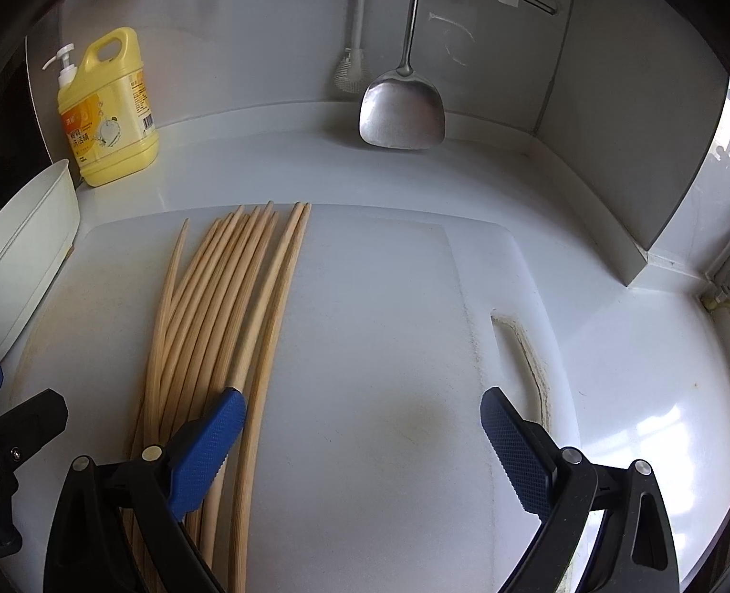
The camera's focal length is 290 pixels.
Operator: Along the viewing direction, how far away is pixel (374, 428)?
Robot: Approximately 11.5 centimetres
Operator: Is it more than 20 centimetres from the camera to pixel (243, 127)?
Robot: Yes
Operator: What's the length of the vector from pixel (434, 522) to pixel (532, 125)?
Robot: Approximately 49.2 centimetres
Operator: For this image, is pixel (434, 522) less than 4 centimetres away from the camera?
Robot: No
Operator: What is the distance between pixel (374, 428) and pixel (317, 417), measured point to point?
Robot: Approximately 2.5 centimetres
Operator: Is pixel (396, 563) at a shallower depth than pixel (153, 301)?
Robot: Yes
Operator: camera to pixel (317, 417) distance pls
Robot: Approximately 11.6 centimetres
